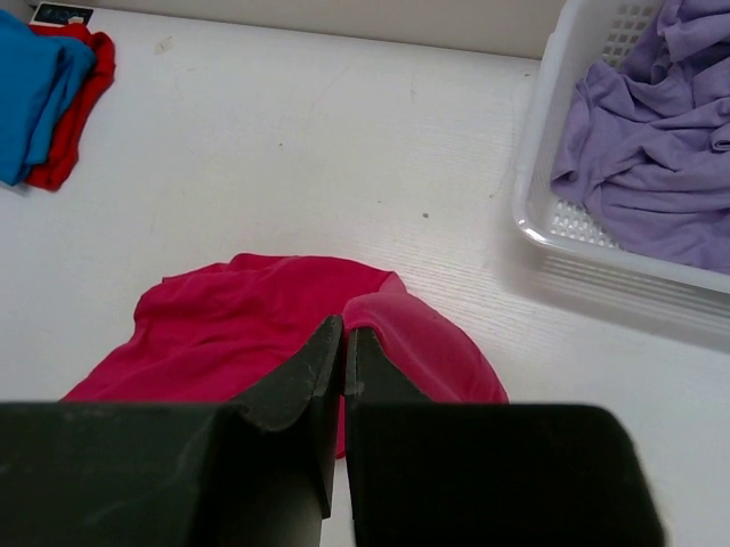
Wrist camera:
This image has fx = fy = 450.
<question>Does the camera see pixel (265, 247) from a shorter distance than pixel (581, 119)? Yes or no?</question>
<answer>No.</answer>
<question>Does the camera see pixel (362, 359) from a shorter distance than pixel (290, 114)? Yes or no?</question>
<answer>Yes.</answer>
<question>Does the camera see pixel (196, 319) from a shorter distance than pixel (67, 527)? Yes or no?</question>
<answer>No.</answer>
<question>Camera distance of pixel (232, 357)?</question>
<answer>47 cm.</answer>
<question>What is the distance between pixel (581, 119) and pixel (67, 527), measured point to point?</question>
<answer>53 cm.</answer>
